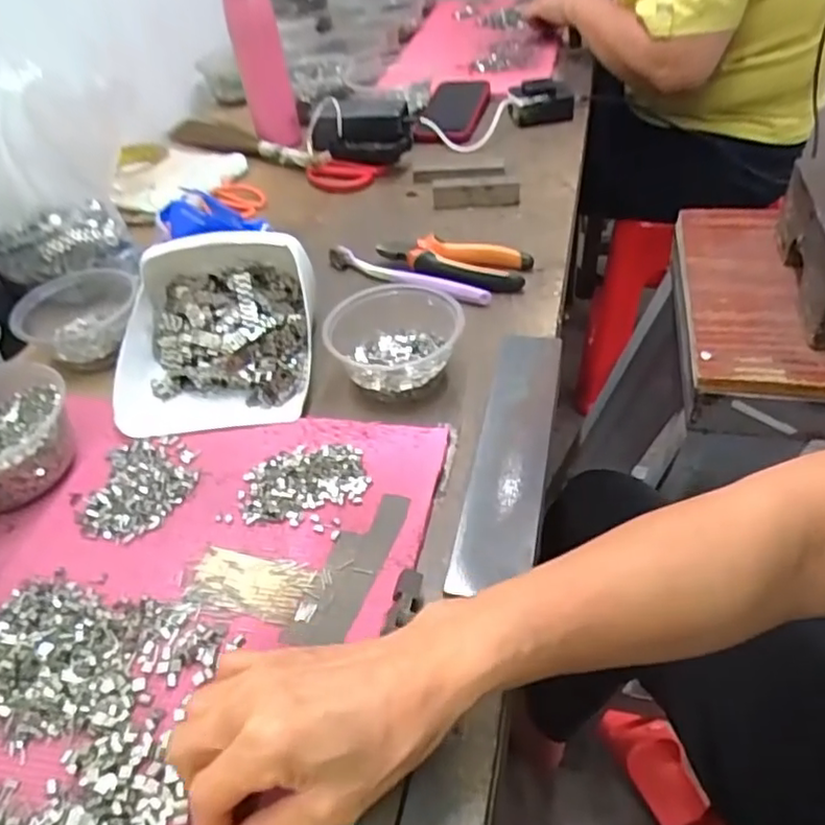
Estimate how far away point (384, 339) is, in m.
0.503
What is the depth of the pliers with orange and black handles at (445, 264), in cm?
63.5
